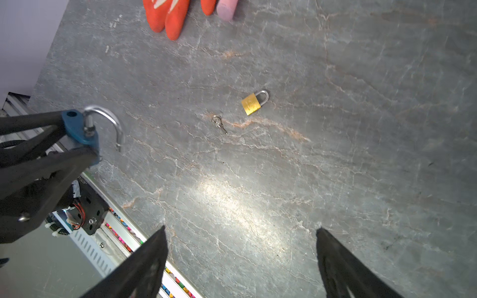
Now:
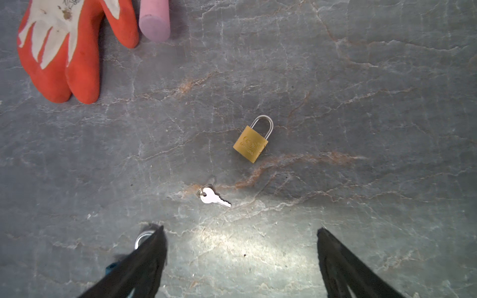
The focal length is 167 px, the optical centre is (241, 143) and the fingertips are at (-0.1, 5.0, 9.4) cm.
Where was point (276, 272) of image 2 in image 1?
[235, 178]
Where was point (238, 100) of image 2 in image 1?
[255, 75]
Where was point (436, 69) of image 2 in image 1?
[377, 109]
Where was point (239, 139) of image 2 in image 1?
[245, 98]
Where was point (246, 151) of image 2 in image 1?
[247, 107]
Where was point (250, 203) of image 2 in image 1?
[237, 137]
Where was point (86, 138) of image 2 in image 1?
[162, 60]
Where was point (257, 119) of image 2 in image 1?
[261, 91]
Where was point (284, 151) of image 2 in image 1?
[268, 117]
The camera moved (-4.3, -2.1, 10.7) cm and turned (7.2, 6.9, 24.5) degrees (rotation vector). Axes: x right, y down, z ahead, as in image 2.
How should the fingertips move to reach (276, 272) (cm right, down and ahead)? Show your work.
In image 1: (235, 178)
Lens distortion: small
Corrected for the turn = (235, 178) rotated by (-7.2, -6.9, -24.5) degrees = (235, 204)
Shift in y = 204 − 272 = -68 px
Pixels from centre = 204 − 143 = 61 px
Depth = (focal length × move down − pixels from centre × move ahead) / shift = (167 × (-2.1) − 61 × 10.7) / (-68) = (-350.7 − 652.7) / (-68) = -1003.4 / (-68) = 14.8 cm
Right of the camera ≈ 3.1 cm
Down from the camera ≈ 10.8 cm
Offset = (right, down, depth) − fingertips = (3.1, 10.8, 14.8) − (-0.1, 5.0, 9.4) = (3.2, 5.8, 5.4) cm
Is that point where the fingertips would close? no
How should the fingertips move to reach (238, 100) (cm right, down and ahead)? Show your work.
In image 1: (255, 75)
Lens distortion: small, but non-square pixels can throw off triangulation
Depth ≈ 17.0 cm
Right of the camera ≈ -0.3 cm
Down from the camera ≈ -4.1 cm
Offset = (right, down, depth) − fingertips = (-0.3, -4.1, 17.0) − (-0.1, 5.0, 9.4) = (-0.2, -9.1, 7.6) cm
Is that point where the fingertips would close? no
